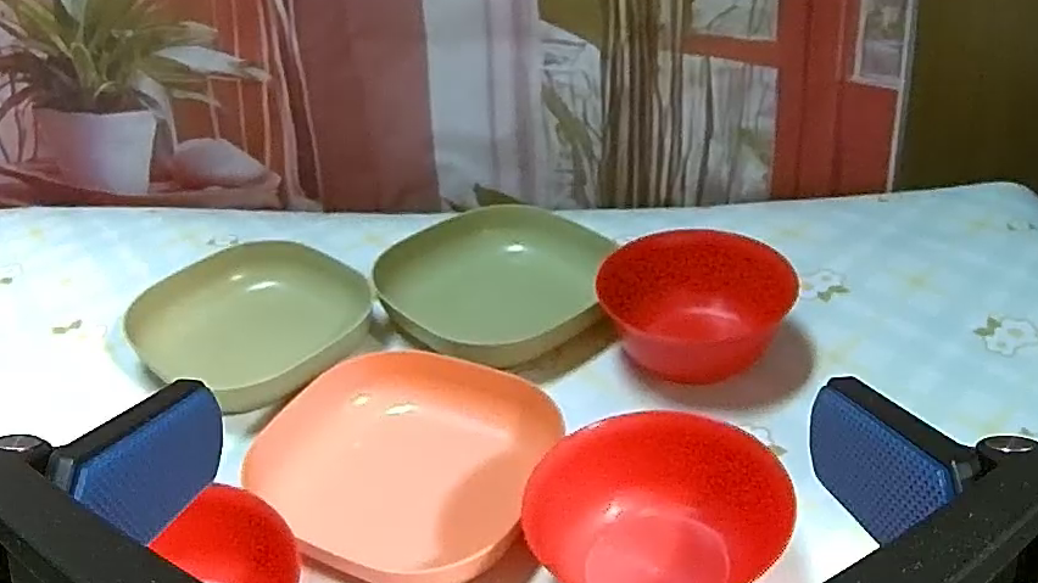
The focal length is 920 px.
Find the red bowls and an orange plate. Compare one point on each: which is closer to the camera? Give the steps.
Red bowls: at (699, 302), depth ≈ 55.9 cm
Orange plate: at (407, 466), depth ≈ 45.9 cm
Comparison: 45.9 < 55.9
Closer: orange plate
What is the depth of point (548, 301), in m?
0.586
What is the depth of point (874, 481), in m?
0.108
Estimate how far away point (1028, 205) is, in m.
0.656
